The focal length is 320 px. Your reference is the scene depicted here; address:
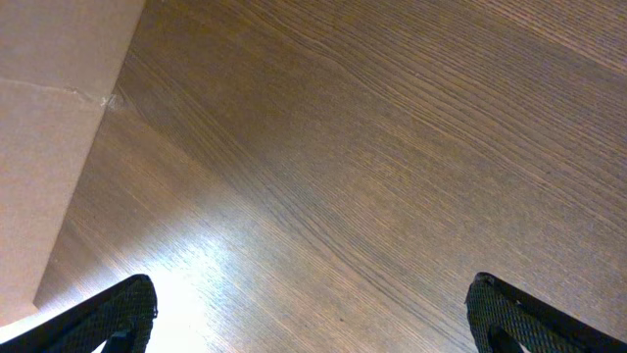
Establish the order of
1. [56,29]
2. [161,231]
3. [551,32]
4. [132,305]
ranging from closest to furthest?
[132,305], [551,32], [56,29], [161,231]

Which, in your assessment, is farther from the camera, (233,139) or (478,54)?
(233,139)

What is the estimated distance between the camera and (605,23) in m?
0.250

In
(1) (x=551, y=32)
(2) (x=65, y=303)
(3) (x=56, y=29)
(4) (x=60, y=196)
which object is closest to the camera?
(1) (x=551, y=32)

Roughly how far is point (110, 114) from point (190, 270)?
9.57 inches

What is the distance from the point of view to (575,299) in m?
0.268

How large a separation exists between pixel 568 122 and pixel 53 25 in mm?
508

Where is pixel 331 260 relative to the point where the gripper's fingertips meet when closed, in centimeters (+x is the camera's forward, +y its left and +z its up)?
(24.7, -1.9, -5.5)

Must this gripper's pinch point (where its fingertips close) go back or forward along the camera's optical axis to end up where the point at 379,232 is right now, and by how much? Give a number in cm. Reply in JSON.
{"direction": "forward", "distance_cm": 22.7}

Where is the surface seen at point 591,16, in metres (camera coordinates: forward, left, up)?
(0.252, -0.221, 0.129)

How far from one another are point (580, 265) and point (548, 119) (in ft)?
0.415

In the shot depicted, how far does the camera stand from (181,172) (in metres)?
0.402

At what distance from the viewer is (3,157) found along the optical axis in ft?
1.205

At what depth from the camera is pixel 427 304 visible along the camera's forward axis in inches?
12.24

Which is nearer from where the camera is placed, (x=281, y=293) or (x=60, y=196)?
(x=281, y=293)

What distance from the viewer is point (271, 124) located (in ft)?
1.162

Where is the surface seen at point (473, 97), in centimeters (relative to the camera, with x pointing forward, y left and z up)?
(28.5, -14.3, 7.2)

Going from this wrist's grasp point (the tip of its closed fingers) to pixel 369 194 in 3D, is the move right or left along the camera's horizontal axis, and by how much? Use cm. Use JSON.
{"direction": "right", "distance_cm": 5.6}

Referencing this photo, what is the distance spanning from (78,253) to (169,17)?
1.229ft

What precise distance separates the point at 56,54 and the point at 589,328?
1.574 ft

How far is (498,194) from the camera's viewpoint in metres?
0.283

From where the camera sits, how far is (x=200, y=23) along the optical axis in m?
0.378

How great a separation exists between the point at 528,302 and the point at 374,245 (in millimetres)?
256

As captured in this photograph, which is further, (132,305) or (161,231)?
(161,231)

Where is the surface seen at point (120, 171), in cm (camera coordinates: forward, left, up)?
(43.9, 27.1, 0.9)

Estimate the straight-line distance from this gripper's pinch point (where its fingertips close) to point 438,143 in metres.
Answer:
0.242

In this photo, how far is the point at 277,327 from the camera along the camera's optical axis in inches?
14.58
